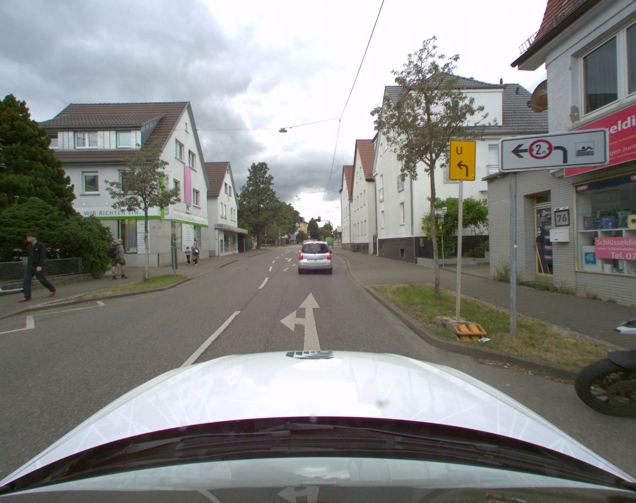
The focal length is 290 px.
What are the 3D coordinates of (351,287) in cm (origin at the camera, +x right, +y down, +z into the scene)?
(112, 118, 988)

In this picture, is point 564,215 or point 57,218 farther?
point 57,218

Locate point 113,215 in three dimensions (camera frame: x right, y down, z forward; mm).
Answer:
(-13032, -2288, 17690)

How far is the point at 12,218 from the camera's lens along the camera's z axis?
978cm

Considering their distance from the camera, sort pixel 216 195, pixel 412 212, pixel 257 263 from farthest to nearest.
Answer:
1. pixel 216 195
2. pixel 257 263
3. pixel 412 212

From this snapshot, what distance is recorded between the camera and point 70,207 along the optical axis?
12902 mm

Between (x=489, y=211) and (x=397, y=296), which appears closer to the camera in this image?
(x=397, y=296)

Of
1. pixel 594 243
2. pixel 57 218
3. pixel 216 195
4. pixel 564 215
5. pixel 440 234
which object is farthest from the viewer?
pixel 216 195

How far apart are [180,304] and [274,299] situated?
246 centimetres

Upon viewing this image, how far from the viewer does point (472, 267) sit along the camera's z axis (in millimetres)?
13904

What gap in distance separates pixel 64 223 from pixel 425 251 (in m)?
17.2

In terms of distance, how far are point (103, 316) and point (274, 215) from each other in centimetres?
5277

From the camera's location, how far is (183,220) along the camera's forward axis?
21.7 m

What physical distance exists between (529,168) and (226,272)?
1439 centimetres

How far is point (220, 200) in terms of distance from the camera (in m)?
32.0

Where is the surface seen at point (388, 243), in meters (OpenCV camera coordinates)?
(5.30, -0.62, 22.04)

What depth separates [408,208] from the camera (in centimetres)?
1764

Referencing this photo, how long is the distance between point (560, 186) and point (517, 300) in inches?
124

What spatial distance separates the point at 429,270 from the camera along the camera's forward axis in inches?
537

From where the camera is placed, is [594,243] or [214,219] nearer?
[594,243]

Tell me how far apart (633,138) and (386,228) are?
55.7 feet

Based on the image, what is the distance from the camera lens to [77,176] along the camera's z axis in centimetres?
1756

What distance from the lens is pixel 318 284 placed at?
10.5 meters
